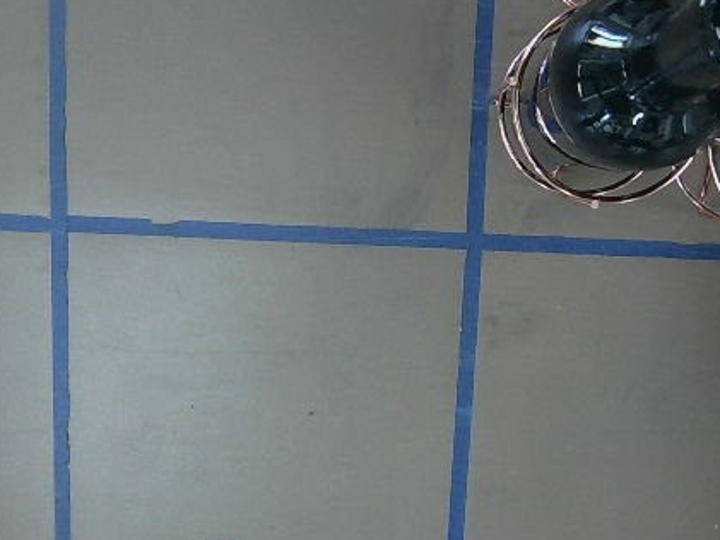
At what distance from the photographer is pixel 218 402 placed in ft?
1.605

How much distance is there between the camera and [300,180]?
1.522 ft

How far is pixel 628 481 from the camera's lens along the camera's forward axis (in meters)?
0.473

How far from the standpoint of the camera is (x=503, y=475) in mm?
480

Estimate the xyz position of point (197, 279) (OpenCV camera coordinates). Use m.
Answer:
(-0.096, 0.005, 0.478)

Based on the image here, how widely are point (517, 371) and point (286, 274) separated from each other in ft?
0.491

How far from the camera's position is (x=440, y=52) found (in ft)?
1.460

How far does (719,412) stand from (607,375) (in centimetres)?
7.1

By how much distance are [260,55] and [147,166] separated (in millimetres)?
93

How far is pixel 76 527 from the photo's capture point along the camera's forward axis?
510mm

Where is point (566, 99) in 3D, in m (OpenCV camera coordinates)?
(0.078, -0.064, 0.292)

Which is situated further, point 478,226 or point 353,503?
point 353,503

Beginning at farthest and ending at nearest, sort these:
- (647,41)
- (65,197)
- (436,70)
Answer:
(65,197)
(436,70)
(647,41)

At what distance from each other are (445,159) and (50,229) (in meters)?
0.237

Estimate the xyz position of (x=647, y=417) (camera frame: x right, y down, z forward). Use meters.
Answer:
(0.173, 0.089, 0.466)

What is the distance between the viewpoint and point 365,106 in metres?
0.454

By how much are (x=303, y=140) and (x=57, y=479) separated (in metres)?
0.260

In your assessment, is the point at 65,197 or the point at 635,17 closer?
the point at 635,17

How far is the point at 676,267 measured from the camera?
17.76 inches

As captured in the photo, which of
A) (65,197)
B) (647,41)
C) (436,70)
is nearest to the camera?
(647,41)

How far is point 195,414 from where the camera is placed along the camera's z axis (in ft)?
1.613

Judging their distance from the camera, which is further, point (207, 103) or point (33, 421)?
point (33, 421)

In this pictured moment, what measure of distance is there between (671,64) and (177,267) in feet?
1.065
